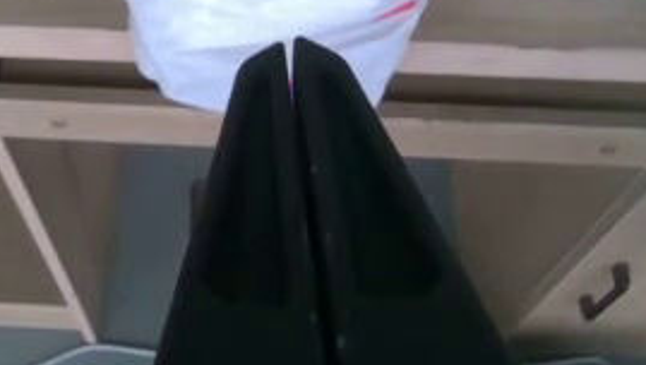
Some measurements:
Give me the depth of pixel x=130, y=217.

Approximately 118.2 cm.

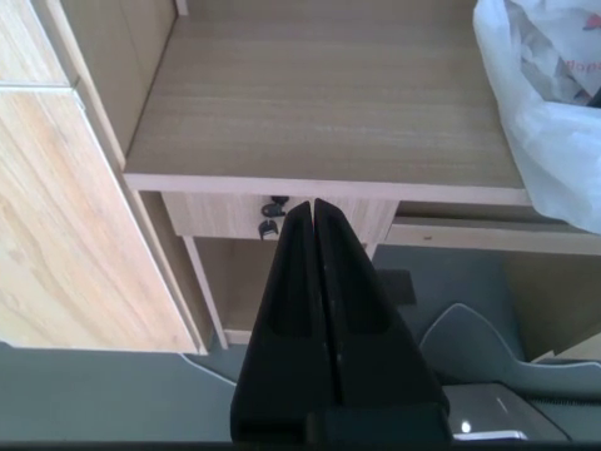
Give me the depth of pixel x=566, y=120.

Approximately 41.3 cm.

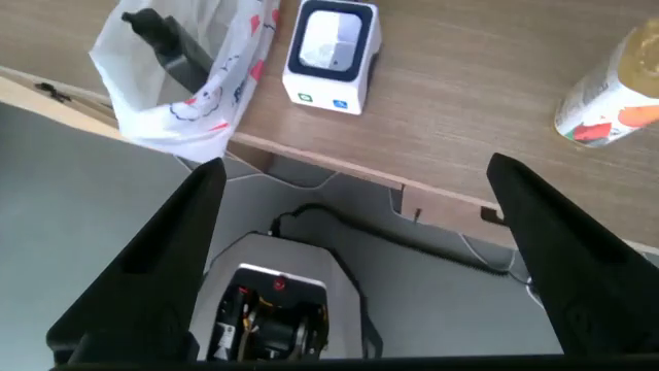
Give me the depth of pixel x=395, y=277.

Approximately 107.7 cm.

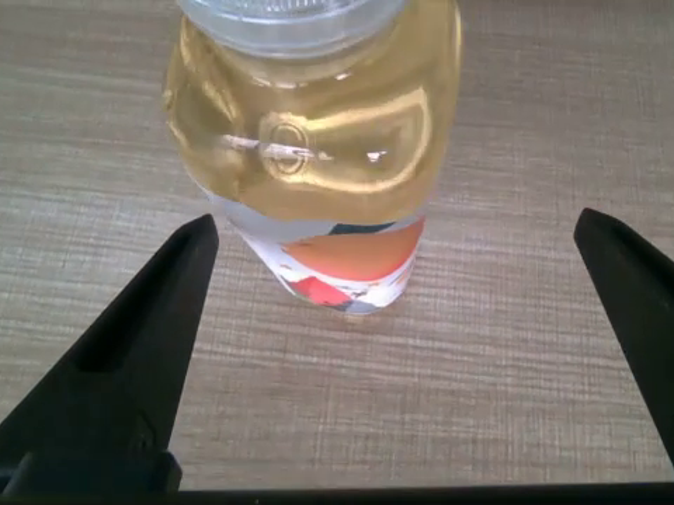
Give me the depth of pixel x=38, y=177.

Approximately 25.5 cm.

